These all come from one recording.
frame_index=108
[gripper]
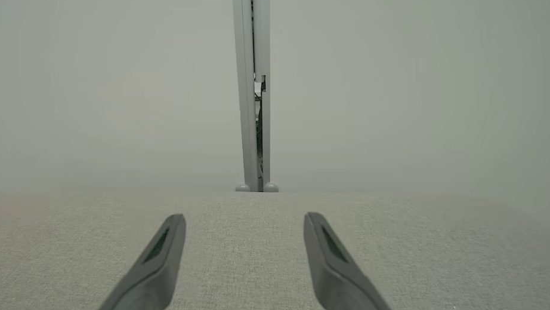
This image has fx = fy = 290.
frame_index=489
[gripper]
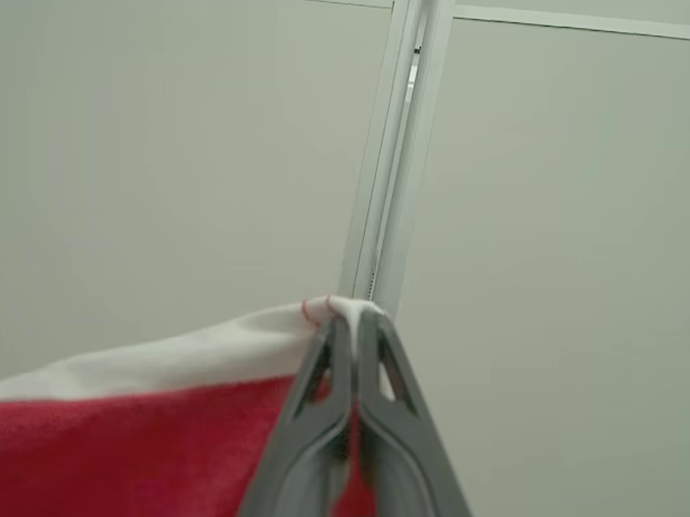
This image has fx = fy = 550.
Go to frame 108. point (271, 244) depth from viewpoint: 31.9 centimeters
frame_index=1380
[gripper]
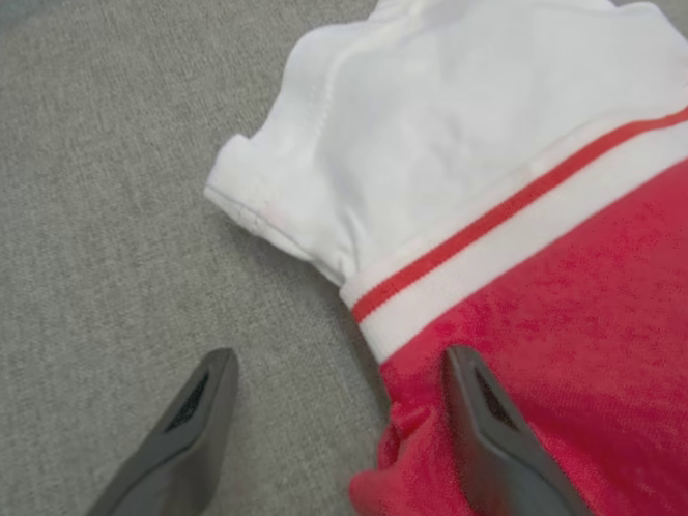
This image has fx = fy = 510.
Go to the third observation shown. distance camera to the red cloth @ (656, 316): 10.4 centimeters
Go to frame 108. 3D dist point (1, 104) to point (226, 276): 81.7 centimeters
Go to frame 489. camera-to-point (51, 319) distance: 71.2 centimeters
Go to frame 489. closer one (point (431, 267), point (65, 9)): point (431, 267)
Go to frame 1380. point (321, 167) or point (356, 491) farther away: point (321, 167)
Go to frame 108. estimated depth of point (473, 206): 43.0 centimeters
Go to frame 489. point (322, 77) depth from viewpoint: 71.0 centimeters
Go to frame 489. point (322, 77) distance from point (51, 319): 47.0 centimeters
